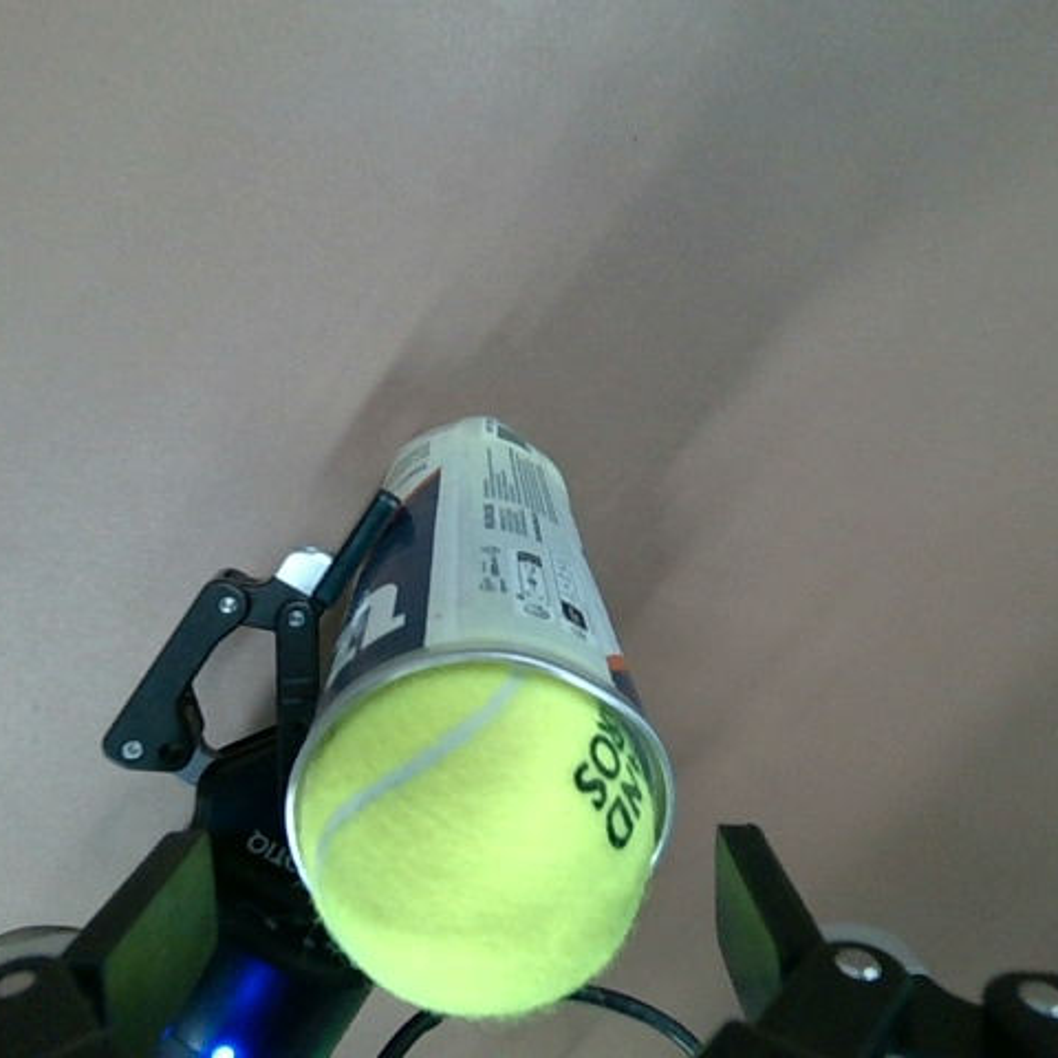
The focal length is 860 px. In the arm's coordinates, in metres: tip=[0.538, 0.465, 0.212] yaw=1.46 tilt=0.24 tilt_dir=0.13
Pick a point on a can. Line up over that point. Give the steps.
Can: pixel (477, 574)
Going straight down, the gripper lands at: (467, 843)
Offset right in the image ≈ 0.004 m
Offset up in the image ≈ 0.041 m
Image right, in the arm's axes = (cos(yaw), sin(yaw)) = (cos(1.46), sin(1.46)) = (0.111, 0.994)
Image up, in the arm's axes = (-sin(yaw), cos(yaw)) = (-0.994, 0.111)
Move = offset right · image right + offset up · image up = 0.004 · (0.111, 0.994) + 0.041 · (-0.994, 0.111) = (-0.040, 0.009) m
Goal = tip + move = (0.538, 0.465) + (-0.040, 0.009) = (0.498, 0.474) m
Length of the move = √((-0.040)² + 0.009²) = 0.041 m
Lined up to begin with (within 0.02 m)? 0.041 ≥ 0.02, so no
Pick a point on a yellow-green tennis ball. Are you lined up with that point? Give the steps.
Yellow-green tennis ball: pixel (477, 814)
Going straight down, the gripper lands at: (467, 843)
Offset right in the image ≈ 0.002 m
Offset up in the image ≈ 0.017 m
Image right, in the arm's axes = (cos(yaw), sin(yaw)) = (cos(1.46), sin(1.46)) = (0.111, 0.994)
Image up, in the arm's axes = (-sin(yaw), cos(yaw)) = (-0.994, 0.111)
Move = offset right · image right + offset up · image up = 0.002 · (0.111, 0.994) + 0.017 · (-0.994, 0.111) = (-0.017, 0.004) m
Goal = tip + move = (0.538, 0.465) + (-0.017, 0.004) = (0.521, 0.469) m
Length of the move = √((-0.017)² + 0.004²) = 0.017 m
Lined up (within 0.02 m)? 0.017 < 0.02, so yes
